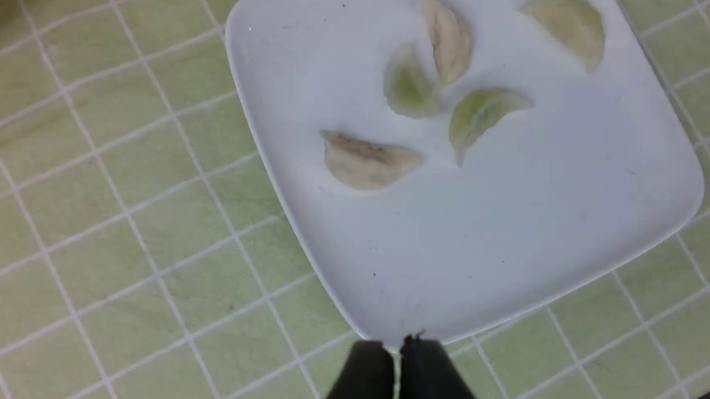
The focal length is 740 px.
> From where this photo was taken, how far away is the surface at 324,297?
approximately 42.2 cm
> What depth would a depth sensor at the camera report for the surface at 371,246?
approximately 42.5 cm
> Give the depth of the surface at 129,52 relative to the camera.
approximately 44.3 cm
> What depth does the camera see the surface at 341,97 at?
approximately 44.2 cm
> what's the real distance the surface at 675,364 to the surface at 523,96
approximately 18.3 cm
